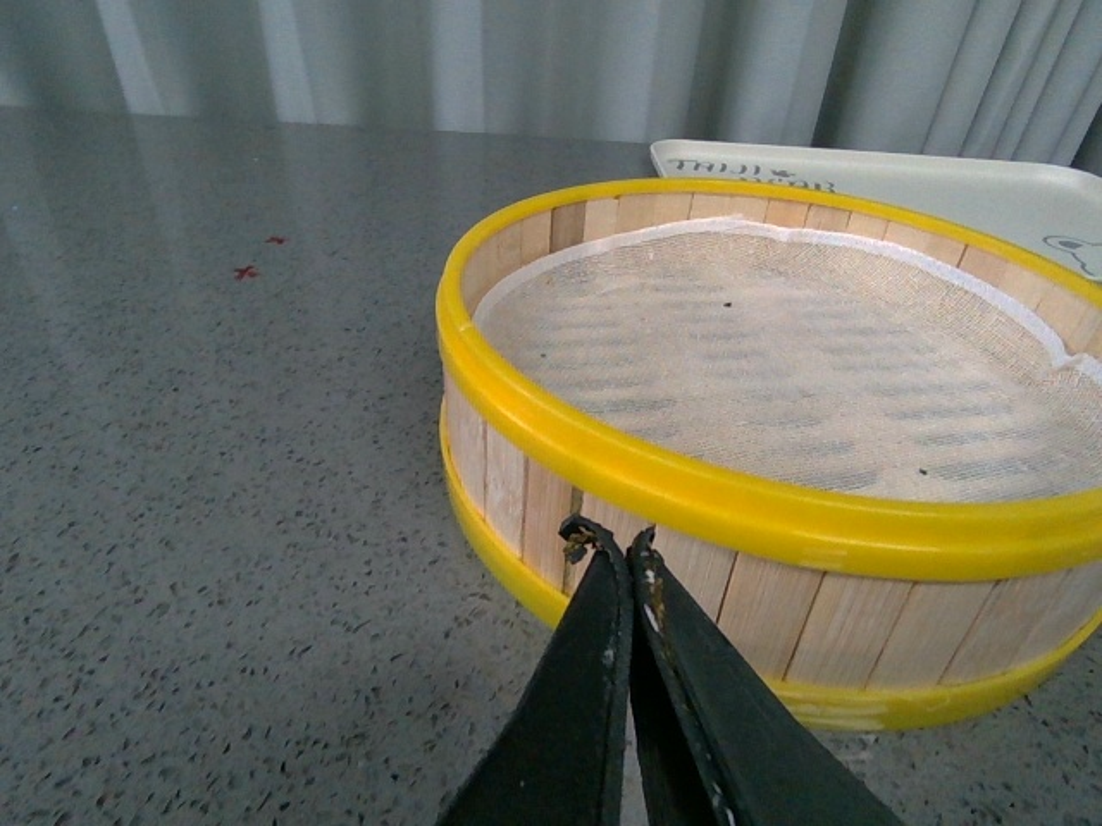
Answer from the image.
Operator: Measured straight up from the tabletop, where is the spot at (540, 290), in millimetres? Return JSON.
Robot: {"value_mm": 38}
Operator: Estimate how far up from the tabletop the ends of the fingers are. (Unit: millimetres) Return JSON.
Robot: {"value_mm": 72}
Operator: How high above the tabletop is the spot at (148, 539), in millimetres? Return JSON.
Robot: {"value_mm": 0}
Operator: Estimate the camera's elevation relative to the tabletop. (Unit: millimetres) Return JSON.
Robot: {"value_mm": 146}
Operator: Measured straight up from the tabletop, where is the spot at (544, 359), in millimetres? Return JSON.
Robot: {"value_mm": 31}
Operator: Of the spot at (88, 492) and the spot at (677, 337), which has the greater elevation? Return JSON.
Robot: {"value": "spot at (677, 337)"}
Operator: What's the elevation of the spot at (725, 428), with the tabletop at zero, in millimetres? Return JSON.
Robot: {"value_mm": 29}
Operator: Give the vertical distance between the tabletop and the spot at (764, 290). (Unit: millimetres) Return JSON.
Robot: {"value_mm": 31}
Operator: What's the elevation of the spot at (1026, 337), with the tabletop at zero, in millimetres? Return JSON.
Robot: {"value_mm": 42}
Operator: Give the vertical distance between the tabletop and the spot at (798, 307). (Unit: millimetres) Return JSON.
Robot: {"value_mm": 30}
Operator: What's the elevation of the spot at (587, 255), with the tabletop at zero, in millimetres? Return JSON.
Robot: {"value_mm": 41}
